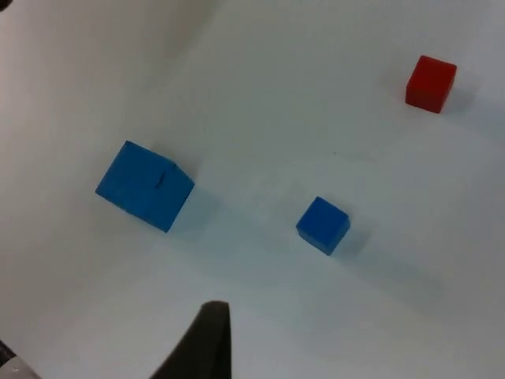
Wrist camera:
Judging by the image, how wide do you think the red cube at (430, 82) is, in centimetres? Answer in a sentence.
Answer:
The true width of the red cube at (430, 82) is 3.2 cm.
